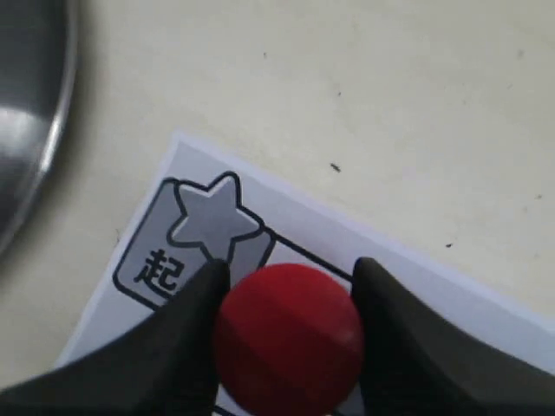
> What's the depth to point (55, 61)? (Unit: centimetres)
18 centimetres
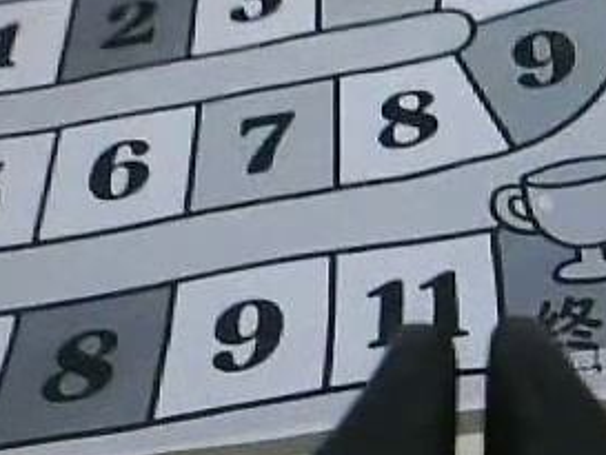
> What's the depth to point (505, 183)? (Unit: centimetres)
31 centimetres
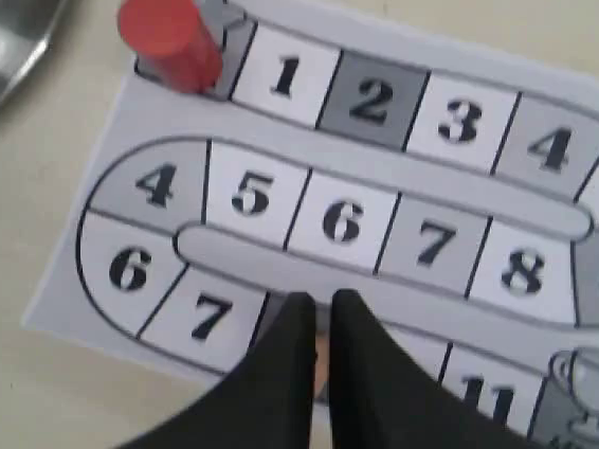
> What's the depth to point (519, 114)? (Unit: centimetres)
26 centimetres
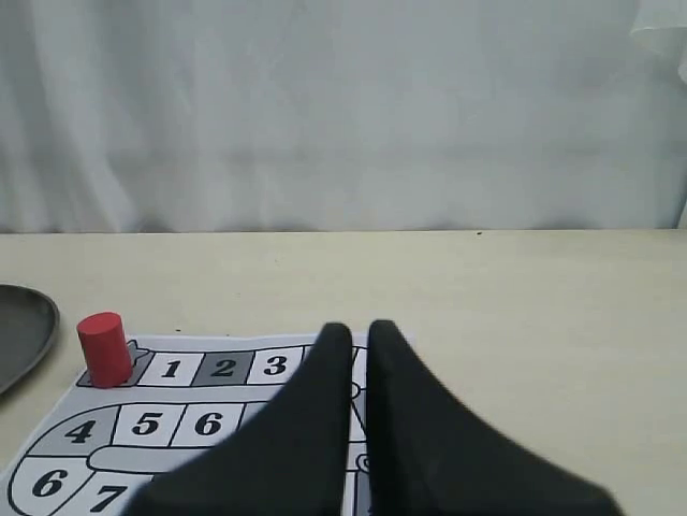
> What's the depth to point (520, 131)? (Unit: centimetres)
66 centimetres
